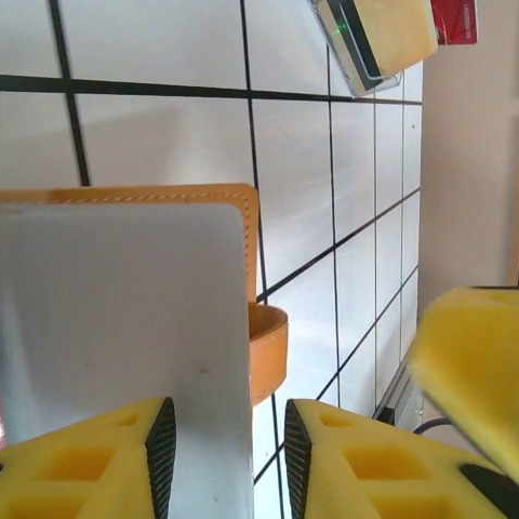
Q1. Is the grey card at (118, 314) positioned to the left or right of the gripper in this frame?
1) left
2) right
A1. 1) left

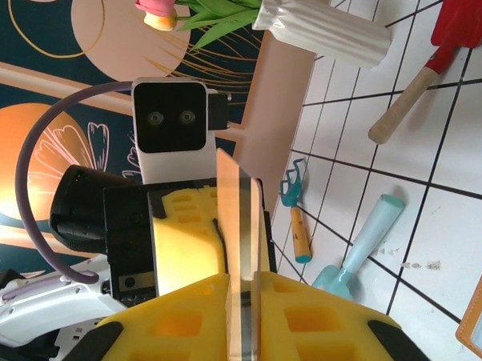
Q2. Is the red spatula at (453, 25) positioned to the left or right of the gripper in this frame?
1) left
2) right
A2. 2) right

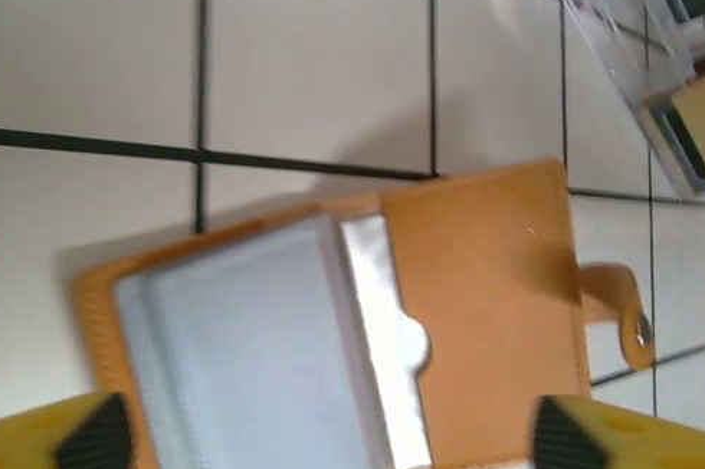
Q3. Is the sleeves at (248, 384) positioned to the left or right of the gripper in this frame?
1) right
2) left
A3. 2) left

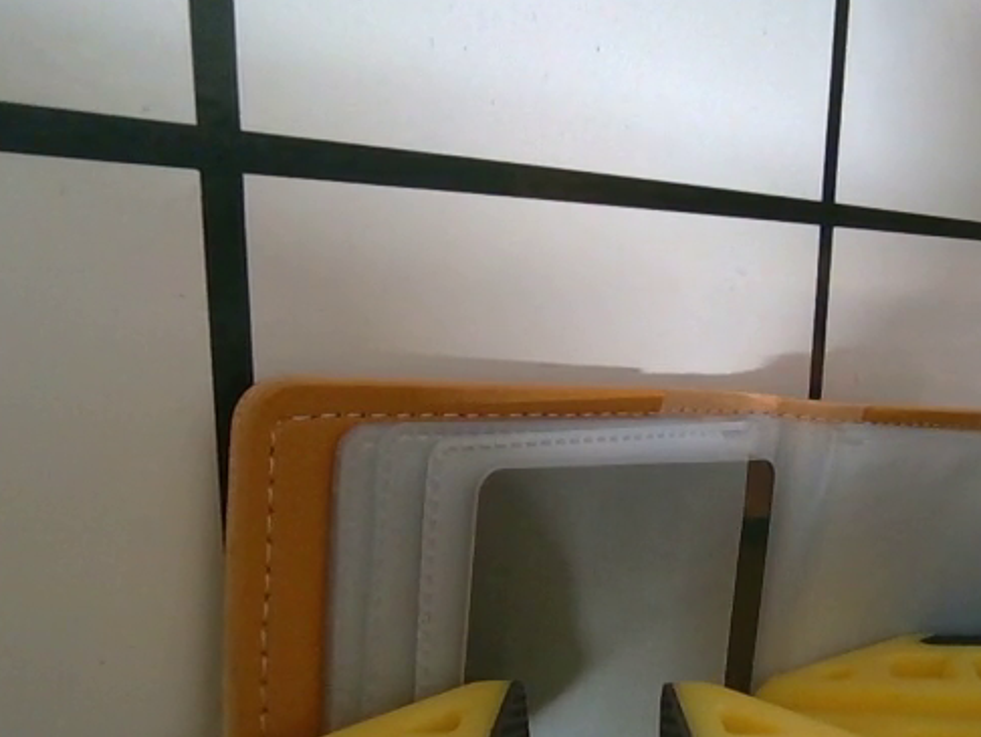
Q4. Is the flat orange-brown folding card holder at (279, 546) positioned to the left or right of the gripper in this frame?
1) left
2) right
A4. 1) left

